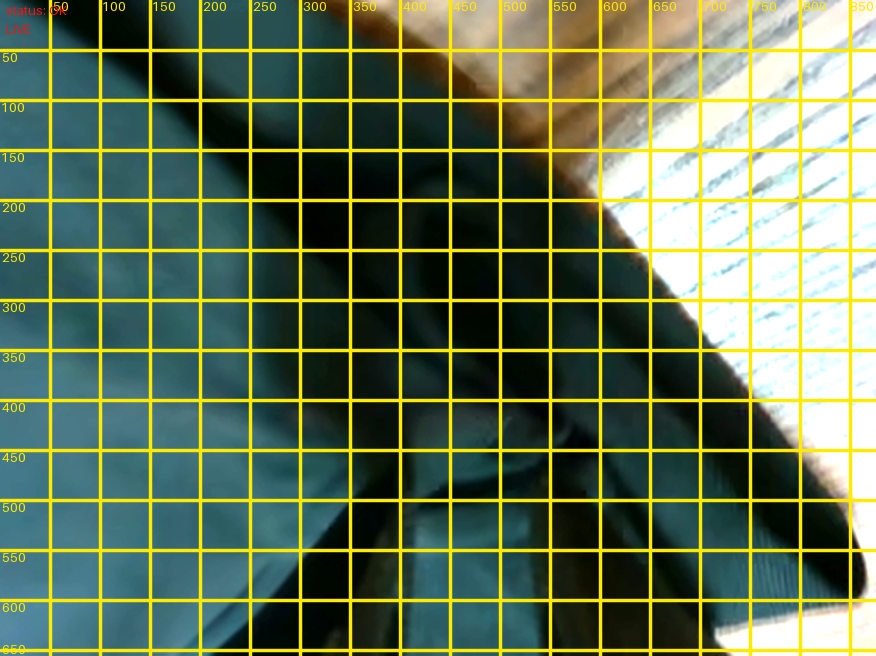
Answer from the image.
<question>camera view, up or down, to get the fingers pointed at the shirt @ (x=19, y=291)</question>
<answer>Up</answer>
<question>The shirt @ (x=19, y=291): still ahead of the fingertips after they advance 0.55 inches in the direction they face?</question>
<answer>Yep</answer>
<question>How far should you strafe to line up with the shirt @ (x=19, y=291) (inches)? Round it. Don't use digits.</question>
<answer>Left three inches</answer>
